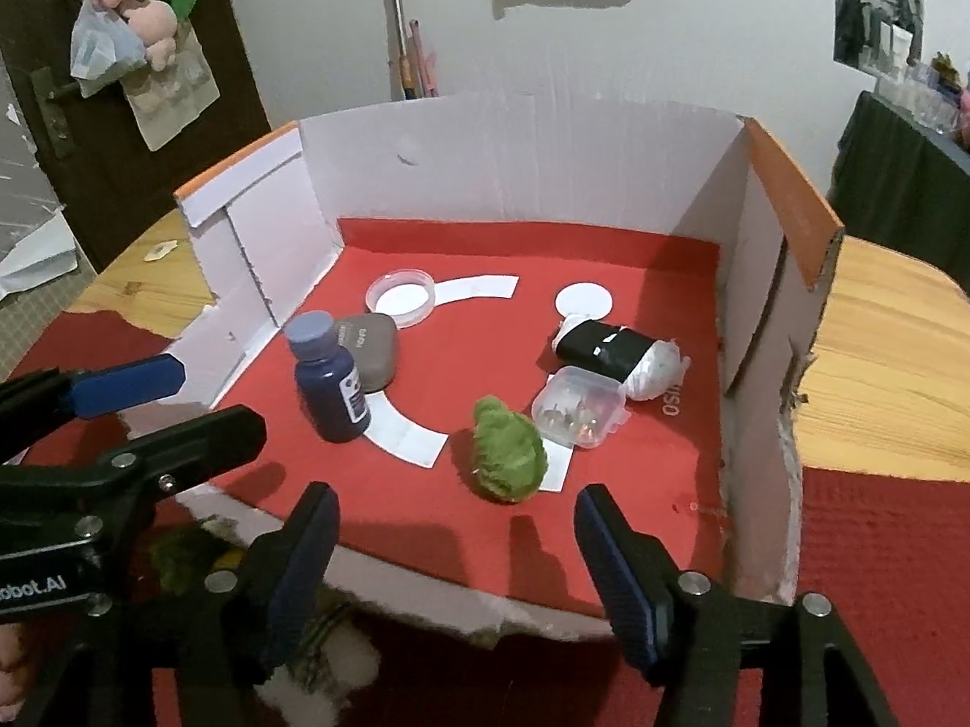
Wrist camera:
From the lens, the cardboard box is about 8.4 inches away.
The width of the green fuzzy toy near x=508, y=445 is 1.0 inches.
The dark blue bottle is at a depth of 7.1 inches.
